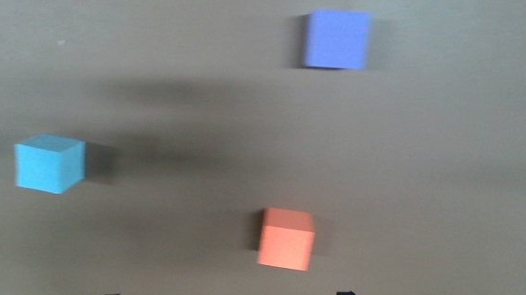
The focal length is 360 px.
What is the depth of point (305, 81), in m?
0.470
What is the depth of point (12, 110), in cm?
51.1
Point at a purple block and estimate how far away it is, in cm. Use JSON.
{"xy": [338, 39], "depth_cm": 39.7}
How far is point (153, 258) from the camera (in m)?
0.576
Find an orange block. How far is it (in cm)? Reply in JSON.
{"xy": [286, 238], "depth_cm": 48.1}
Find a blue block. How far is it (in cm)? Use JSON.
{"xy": [50, 162], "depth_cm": 46.7}
